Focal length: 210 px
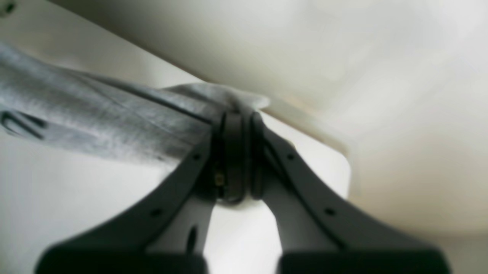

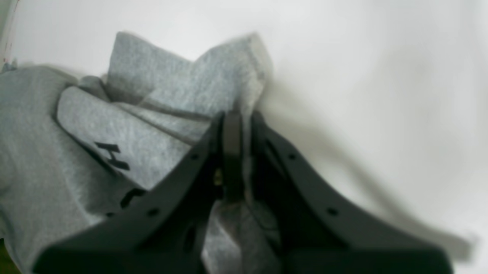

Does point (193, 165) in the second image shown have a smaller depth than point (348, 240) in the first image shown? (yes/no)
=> No.
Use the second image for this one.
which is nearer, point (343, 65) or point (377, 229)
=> point (377, 229)
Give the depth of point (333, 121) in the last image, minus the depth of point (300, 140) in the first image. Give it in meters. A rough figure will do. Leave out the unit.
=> -0.51
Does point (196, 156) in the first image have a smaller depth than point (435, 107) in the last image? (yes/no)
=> Yes.
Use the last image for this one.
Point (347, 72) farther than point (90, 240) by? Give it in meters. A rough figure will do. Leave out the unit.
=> 0.08
